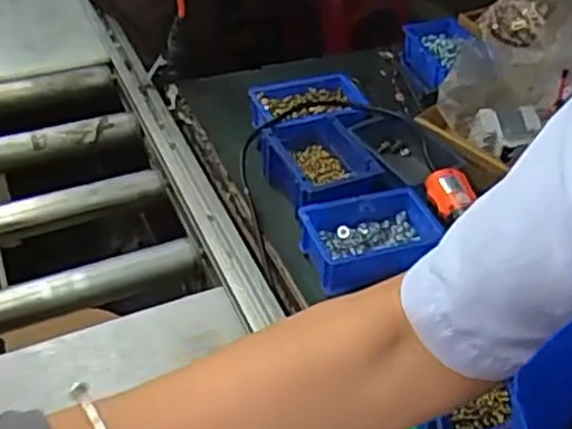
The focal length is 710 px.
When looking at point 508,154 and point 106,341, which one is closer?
point 106,341

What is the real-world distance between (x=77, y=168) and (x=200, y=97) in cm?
21.1

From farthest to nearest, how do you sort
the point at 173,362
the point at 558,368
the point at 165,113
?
the point at 165,113, the point at 173,362, the point at 558,368

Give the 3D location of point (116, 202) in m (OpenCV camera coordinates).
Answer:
(-0.223, -0.015, 0.976)

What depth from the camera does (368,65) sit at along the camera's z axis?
45.47 inches

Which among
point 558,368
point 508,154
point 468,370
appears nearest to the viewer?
point 558,368

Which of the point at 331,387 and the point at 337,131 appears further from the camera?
the point at 337,131

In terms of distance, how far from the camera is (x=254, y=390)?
12.42 inches

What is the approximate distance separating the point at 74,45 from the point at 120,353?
0.698 metres

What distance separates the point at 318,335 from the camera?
343mm

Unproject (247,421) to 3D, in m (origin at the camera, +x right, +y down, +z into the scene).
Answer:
(-0.017, 0.092, 0.314)

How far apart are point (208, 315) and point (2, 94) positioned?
598 mm

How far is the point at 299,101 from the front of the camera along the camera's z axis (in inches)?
39.29

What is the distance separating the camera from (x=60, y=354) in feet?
2.441

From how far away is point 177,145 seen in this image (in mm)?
1012

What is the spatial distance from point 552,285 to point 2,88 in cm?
105.0

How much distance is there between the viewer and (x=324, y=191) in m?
0.797

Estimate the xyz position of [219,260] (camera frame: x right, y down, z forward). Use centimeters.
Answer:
(-7.8, 5.6, 85.9)

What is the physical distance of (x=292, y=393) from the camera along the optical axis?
0.322 meters

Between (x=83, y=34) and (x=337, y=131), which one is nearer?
(x=337, y=131)

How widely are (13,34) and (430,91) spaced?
2.395ft

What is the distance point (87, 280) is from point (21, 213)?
0.156m

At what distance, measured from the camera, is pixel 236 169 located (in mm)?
923
